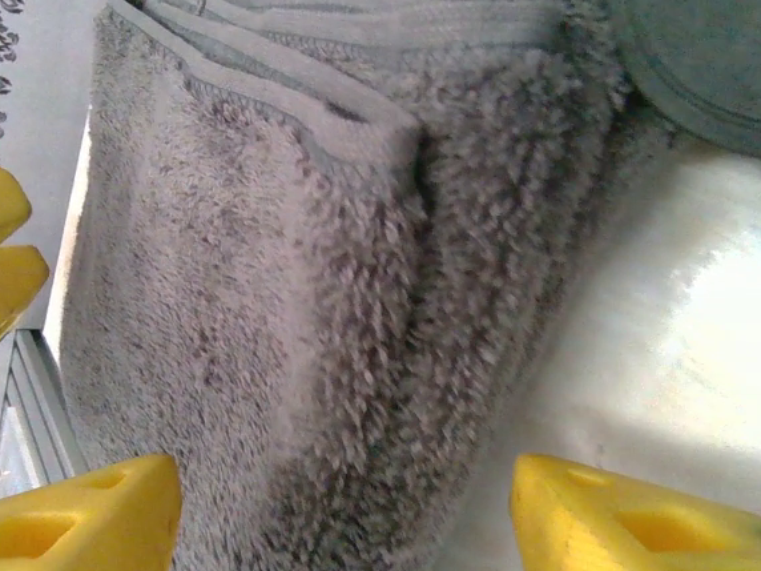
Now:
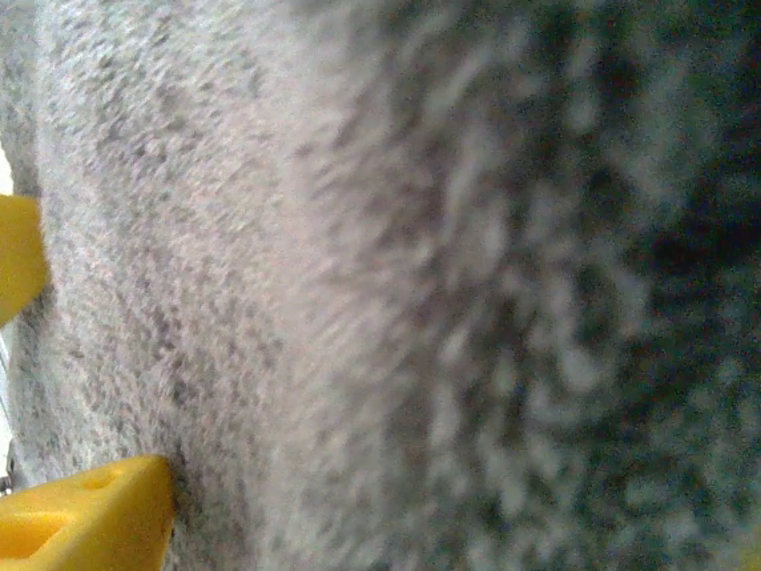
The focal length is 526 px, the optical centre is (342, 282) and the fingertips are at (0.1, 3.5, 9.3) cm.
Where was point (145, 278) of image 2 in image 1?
[197, 309]
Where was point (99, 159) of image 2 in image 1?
[179, 235]
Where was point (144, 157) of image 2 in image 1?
[206, 243]
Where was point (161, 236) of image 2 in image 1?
[211, 287]
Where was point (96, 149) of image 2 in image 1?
[179, 230]
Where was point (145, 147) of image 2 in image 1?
[207, 237]
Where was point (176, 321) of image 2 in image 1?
[214, 337]
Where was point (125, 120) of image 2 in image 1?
[197, 219]
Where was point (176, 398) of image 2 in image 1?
[206, 381]
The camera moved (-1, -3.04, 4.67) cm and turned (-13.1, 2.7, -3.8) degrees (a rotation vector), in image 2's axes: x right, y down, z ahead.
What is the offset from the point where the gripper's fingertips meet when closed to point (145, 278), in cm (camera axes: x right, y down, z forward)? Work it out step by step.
Match in image 1: (197, 309)
Lens distortion: small
Corrected for the turn = (197, 309) rotated by (13.1, -2.7, 3.8) degrees = (170, 176)
Disparity in y = 176 - 278 = -102 px
Pixels from centre = 176 - 282 = -106 px
Depth = (focal length * move down - pixels from centre * move ahead) / disparity = (526 * (-3.04) - (-106) * 4.67) / (-102) = (-1599.04 - (-495.02)) / (-102) = -1104.02 / (-102) = 10.8 cm
Right of the camera = (x - centre x) * depth / focal length = (145 - 342) * 10.8 / 526 = -4.0 cm
Down from the camera = (y - centre y) * depth / focal length = (278 - 282) * 10.8 / 526 = -0.1 cm
From the fingertips = (right, down, depth) - fingertips = (-4.0, -0.1, 10.8) - (0.1, 3.5, 9.3) = (-4.1, -3.6, 1.5) cm
Is that point where the fingertips would close? no
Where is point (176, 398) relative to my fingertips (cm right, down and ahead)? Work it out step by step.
Match in image 1: (206, 381)
Lens distortion: small
Corrected for the turn = (206, 381) rotated by (13.1, -2.7, 3.8) degrees = (179, 250)
Disparity in y = 250 - 398 = -148 px
Pixels from centre = 250 - 282 = -32 px
Depth = (focal length * move down - pixels from centre * move ahead) / disparity = (526 * (-3.04) - (-32) * 4.67) / (-148) = (-1599.04 - (-149.44)) / (-148) = -1449.6 / (-148) = 9.8 cm
Right of the camera = (x - centre x) * depth / focal length = (176 - 342) * 9.8 / 526 = -3.1 cm
Down from the camera = (y - centre y) * depth / focal length = (398 - 282) * 9.8 / 526 = 2.2 cm
From the fingertips = (right, down, depth) - fingertips = (-3.1, 2.2, 9.8) - (0.1, 3.5, 9.3) = (-3.2, -1.3, 0.5) cm
Is that point where the fingertips would close? maybe
